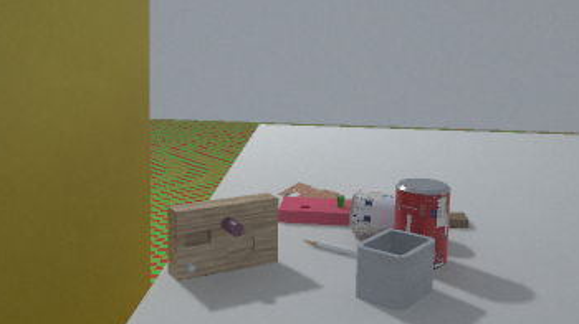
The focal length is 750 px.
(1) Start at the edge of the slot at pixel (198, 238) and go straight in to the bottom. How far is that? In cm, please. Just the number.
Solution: 1
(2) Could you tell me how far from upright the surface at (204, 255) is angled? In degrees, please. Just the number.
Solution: 0
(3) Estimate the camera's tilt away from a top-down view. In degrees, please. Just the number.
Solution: 77
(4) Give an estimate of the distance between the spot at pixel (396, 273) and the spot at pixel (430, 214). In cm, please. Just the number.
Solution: 15
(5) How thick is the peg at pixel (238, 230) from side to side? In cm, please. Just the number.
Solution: 2
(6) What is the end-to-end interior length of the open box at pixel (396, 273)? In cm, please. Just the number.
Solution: 8
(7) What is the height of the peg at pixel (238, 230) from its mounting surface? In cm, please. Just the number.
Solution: 3
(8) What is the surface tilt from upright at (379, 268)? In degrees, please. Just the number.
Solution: 0
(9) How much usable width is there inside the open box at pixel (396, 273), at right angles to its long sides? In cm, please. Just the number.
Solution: 6
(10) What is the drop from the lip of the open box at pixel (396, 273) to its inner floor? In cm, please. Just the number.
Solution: 6
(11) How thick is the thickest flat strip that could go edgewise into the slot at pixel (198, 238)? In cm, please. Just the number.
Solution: 2
